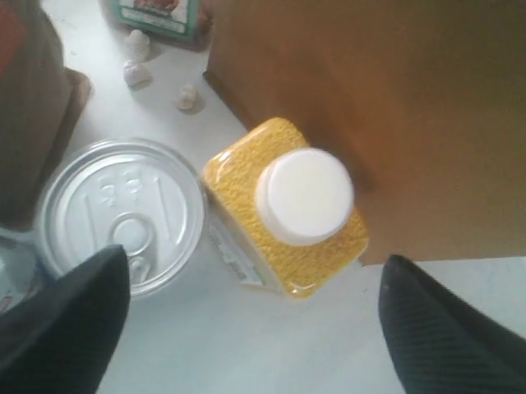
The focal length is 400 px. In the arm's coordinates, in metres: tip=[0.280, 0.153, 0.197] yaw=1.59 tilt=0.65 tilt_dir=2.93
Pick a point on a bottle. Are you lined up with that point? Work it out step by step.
Bottle: pixel (304, 197)
Where the gripper would land if lowered straight down: (210, 292)
Gap right in the image: about 0.027 m
Gap up in the image: about 0.038 m
Image right, in the arm's axes = (cos(yaw), sin(yaw)) = (cos(1.59), sin(1.59)) = (-0.019, 1.000)
Image up, in the arm's axes = (-sin(yaw), cos(yaw)) = (-1.000, -0.019)
Move = gap right * image right + gap up * image up = 0.027 * (-0.019, 1.000) + 0.038 * (-1.000, -0.019) = (-0.039, 0.026) m
Target = tip + move = (0.280, 0.153) + (-0.039, 0.026) = (0.241, 0.179) m
Distance to move = sqrt((-0.039)^2 + 0.026^2) = 0.047 m
Lined up (within 0.02 m)? 0.047 >= 0.02, so no
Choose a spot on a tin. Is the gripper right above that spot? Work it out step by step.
Tin: pixel (123, 213)
Where the gripper would land if lowered straight down: (210, 292)
Gap right in the image: about -0.051 m
Gap up in the image: about 0.035 m
Image right, in the arm's axes = (cos(yaw), sin(yaw)) = (cos(1.59), sin(1.59)) = (-0.019, 1.000)
Image up, in the arm's axes = (-sin(yaw), cos(yaw)) = (-1.000, -0.019)
Move = gap right * image right + gap up * image up = -0.051 * (-0.019, 1.000) + 0.035 * (-1.000, -0.019) = (-0.034, -0.052) m
Target = tip + move = (0.280, 0.153) + (-0.034, -0.052) = (0.246, 0.101) m
Distance to move = sqrt((-0.034)^2 + (-0.052)^2) = 0.062 m
Lined up (within 0.02 m)? 0.062 >= 0.02, so no
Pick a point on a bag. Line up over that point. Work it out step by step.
Bag: pixel (370, 90)
Where the gripper would land if lowered straight down: (210, 292)
Gap right in the image: about 0.060 m
Gap up in the image: about 0.092 m
Image right, in the arm's axes = (cos(yaw), sin(yaw)) = (cos(1.59), sin(1.59)) = (-0.019, 1.000)
Image up, in the arm's axes = (-sin(yaw), cos(yaw)) = (-1.000, -0.019)
Move = gap right * image right + gap up * image up = 0.060 * (-0.019, 1.000) + 0.092 * (-1.000, -0.019) = (-0.093, 0.058) m
Target = tip + move = (0.280, 0.153) + (-0.093, 0.058) = (0.187, 0.211) m
Distance to move = sqrt((-0.093)^2 + 0.058^2) = 0.110 m
Already lined up (within 0.02 m)? 0.110 >= 0.02, so no
